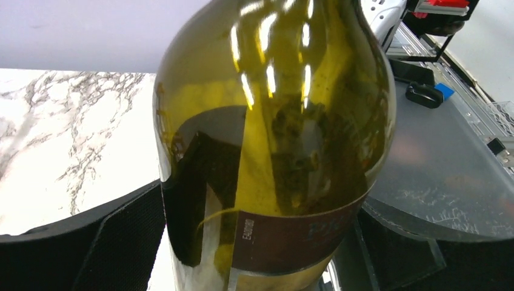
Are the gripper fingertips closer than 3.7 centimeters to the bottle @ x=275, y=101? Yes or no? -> no
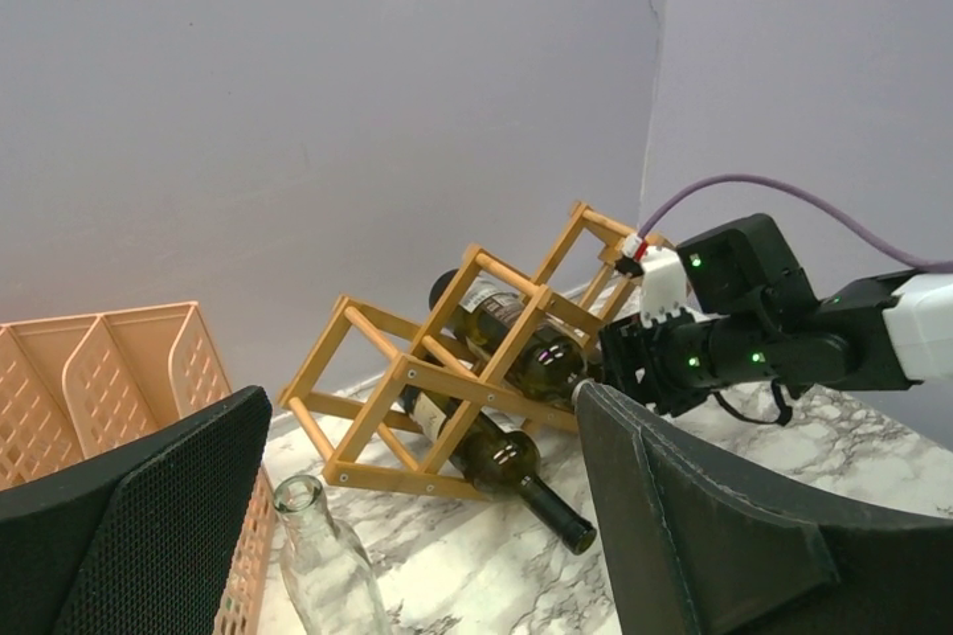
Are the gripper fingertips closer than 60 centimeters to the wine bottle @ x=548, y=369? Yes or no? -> yes
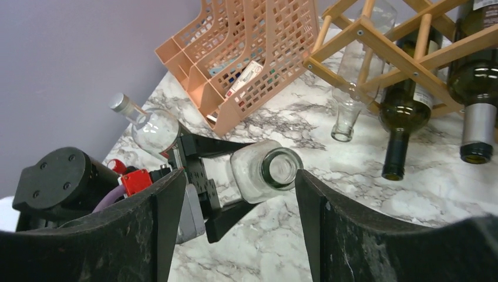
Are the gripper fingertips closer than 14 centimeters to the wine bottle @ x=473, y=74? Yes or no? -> no
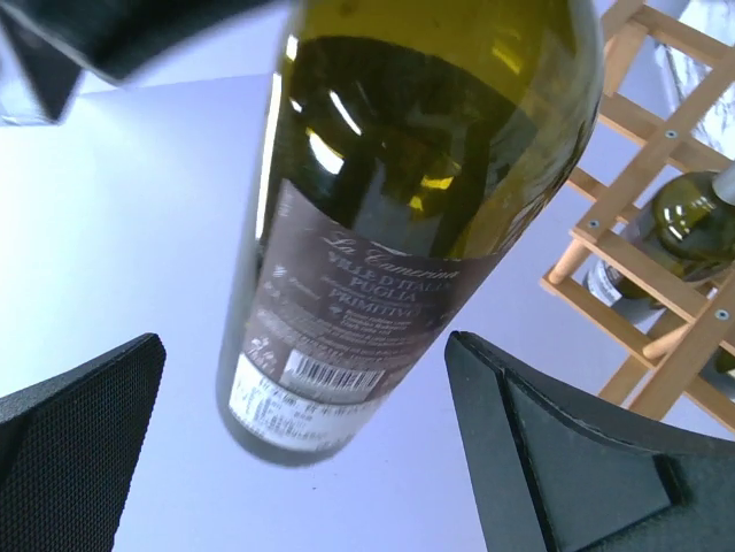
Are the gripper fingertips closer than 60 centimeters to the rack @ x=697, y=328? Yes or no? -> yes
